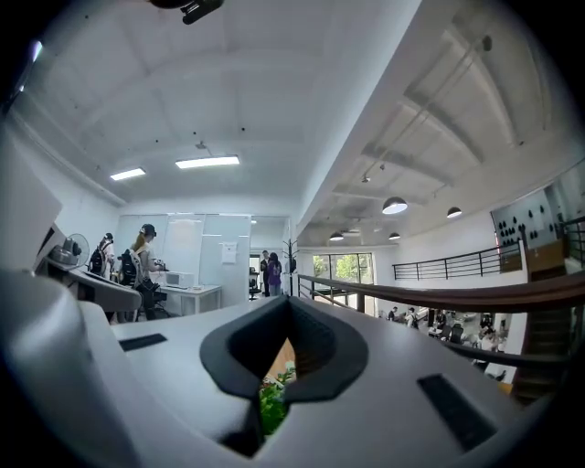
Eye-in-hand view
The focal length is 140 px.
Please tell me the depth of the spot at pixel (x=210, y=241) as seen from the camera.
A: 5.88 m B: 2.93 m
B
what is distance of the spot at pixel (x=239, y=218) to the camera
A: 3.20 m B: 4.72 m
A
The spot at pixel (x=167, y=218) — depth?
A: 1.56 m B: 0.83 m C: 0.44 m D: 2.93 m
D
what is distance between the spot at pixel (x=167, y=218) and the spot at pixel (x=239, y=218)
A: 2.05 m B: 3.76 m
A
How far off is the spot at pixel (x=219, y=264) from whoever took this picture?
A: 10.86 m B: 2.83 m C: 21.28 m D: 5.54 m
B
